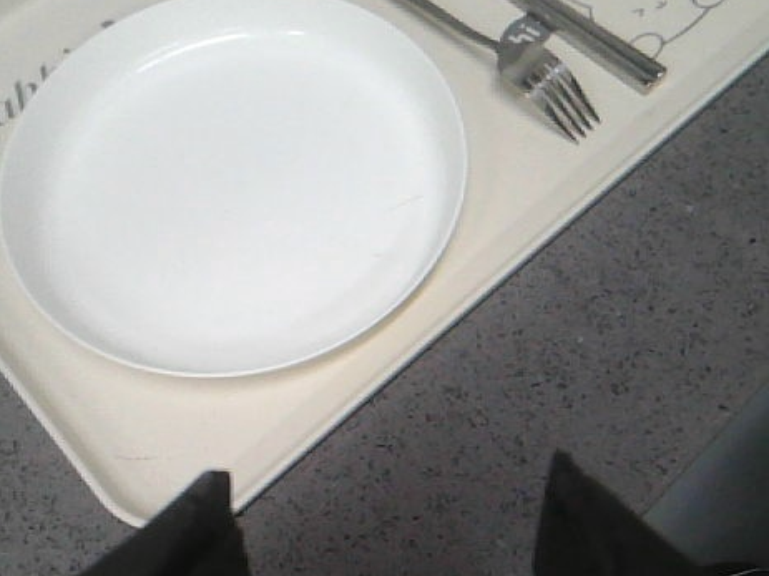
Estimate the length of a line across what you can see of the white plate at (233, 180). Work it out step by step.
Physical span: about 18.3 cm
Opposite edges: (0, 180), (464, 180)
Apparent span = 464 - 0 = 464 px
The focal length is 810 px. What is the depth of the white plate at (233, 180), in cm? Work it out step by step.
Depth = focal length * physical span / apparent span = 810 * 18.3 / 464 = 31.9 cm
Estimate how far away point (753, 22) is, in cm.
36.2
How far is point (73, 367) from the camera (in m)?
0.309
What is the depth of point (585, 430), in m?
0.291
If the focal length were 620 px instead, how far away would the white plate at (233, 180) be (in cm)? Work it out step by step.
Depth = focal length * physical span / apparent span = 620 * 18.3 / 464 = 24.5 cm
